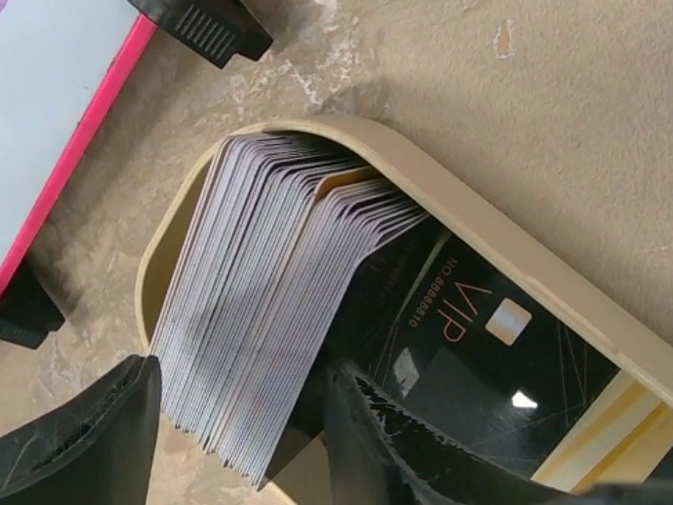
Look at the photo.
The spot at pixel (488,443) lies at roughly 174 millimeters from the camera.
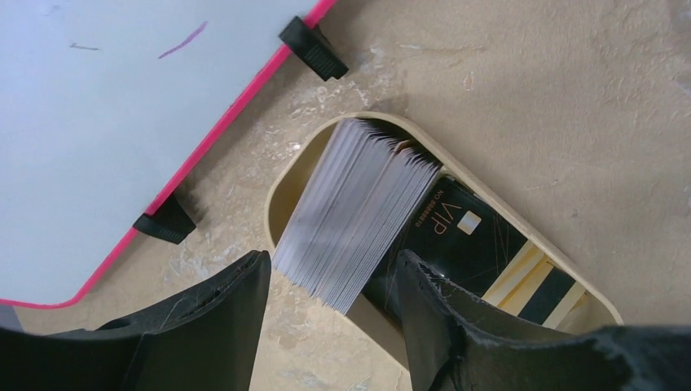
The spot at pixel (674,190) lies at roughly 176 millimeters from the camera.
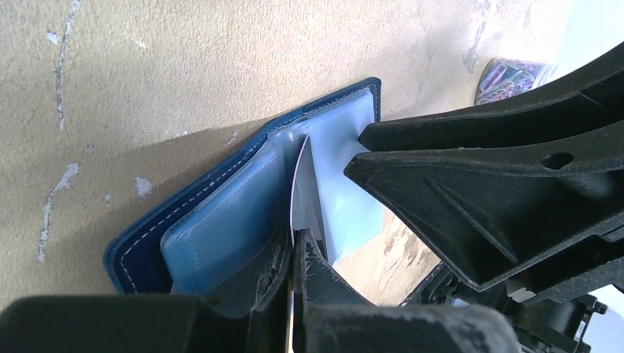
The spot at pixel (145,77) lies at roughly 102 millimeters from the camera.
